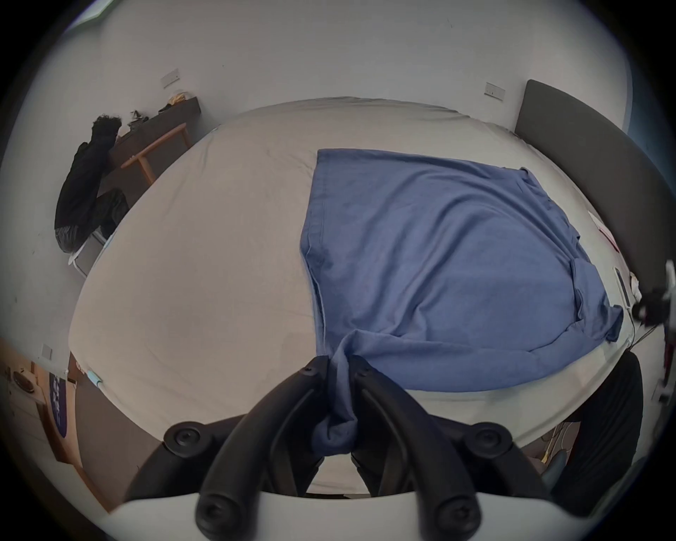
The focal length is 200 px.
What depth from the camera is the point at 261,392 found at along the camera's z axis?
164 mm

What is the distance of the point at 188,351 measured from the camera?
0.607 ft

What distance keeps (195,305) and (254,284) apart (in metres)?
0.09

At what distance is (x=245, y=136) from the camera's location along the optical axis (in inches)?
22.65

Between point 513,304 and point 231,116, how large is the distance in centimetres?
165.7

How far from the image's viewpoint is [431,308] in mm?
199

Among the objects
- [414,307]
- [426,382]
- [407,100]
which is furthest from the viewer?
[407,100]

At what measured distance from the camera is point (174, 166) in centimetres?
53.5

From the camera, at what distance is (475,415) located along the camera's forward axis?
134 millimetres

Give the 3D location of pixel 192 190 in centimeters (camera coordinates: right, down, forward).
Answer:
(-36.3, -20.3, 38.7)

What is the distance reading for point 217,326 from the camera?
8.01 inches

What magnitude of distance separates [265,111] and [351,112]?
1.728ft

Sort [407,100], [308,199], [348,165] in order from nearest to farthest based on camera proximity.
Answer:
[308,199] → [348,165] → [407,100]

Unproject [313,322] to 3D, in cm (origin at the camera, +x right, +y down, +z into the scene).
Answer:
(-2.6, 5.4, 20.4)

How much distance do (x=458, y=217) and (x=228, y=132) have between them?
0.95 meters

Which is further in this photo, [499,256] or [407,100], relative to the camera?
[407,100]

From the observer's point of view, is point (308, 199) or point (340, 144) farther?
point (340, 144)

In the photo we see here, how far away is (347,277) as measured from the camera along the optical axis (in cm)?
22.7

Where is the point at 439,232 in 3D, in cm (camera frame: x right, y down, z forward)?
(14.4, -5.6, 25.9)

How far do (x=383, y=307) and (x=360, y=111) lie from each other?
2.852 ft

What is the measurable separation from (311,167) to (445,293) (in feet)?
1.15

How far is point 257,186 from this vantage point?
35.7 cm

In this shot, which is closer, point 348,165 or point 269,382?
point 269,382
